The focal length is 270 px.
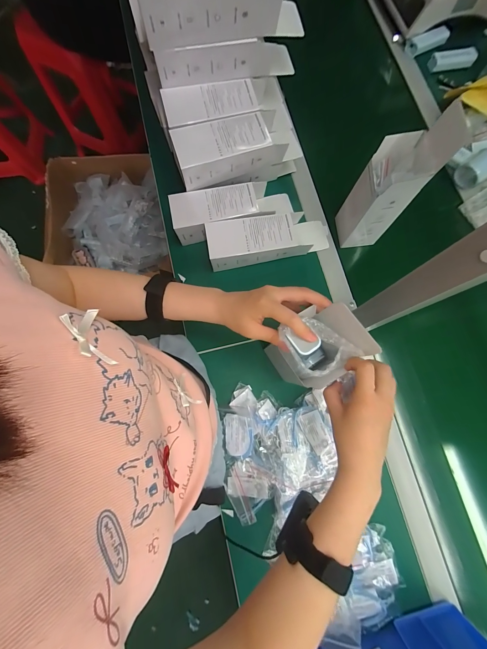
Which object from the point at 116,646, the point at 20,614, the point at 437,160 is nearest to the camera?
the point at 20,614

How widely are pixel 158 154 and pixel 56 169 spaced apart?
2.780ft

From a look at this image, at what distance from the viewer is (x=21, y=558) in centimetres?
11.9

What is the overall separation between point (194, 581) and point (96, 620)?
38.5 centimetres

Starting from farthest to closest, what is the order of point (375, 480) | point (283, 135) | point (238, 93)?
point (283, 135)
point (238, 93)
point (375, 480)

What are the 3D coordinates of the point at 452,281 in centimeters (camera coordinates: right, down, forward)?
(20.2, -4.1, 26.0)

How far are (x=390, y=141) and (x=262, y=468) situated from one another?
1.818ft

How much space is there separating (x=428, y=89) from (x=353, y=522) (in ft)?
3.29

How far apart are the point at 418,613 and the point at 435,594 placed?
0.134 ft

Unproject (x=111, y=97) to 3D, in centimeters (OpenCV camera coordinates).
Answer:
(-63.0, -108.0, 128.2)

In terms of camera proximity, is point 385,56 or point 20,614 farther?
point 385,56

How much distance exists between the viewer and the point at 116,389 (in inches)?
7.49

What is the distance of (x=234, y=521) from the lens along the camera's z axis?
0.46m

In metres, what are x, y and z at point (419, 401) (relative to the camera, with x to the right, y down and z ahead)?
(0.602, 0.264, 0.920)

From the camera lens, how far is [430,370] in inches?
34.60

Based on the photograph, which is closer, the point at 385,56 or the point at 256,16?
the point at 256,16

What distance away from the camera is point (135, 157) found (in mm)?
1122

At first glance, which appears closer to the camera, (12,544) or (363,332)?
(12,544)

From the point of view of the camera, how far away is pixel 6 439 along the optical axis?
11.1cm

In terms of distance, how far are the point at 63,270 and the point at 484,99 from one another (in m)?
0.89

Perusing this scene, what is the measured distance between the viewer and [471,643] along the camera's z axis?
0.36 m

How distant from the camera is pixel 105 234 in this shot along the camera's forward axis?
1142 millimetres

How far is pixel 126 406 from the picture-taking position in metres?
0.19
